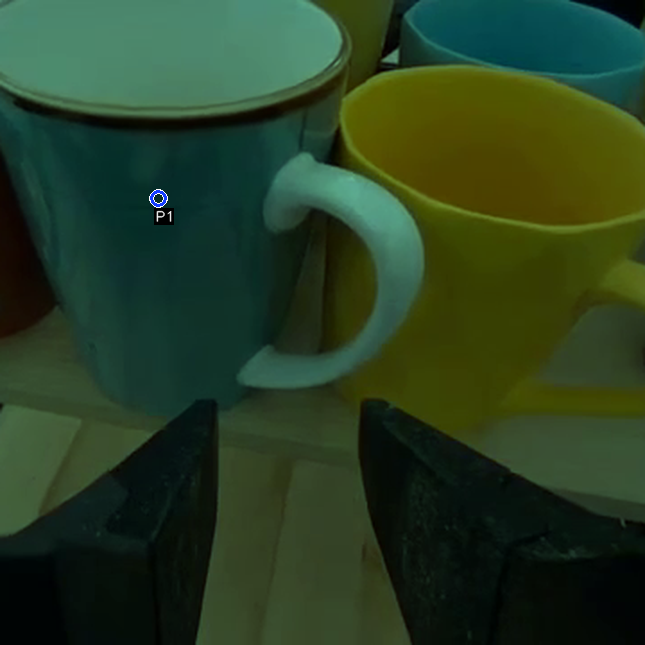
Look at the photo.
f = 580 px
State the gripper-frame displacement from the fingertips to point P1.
3 centimetres left / 4 centimetres up / 4 centimetres forward
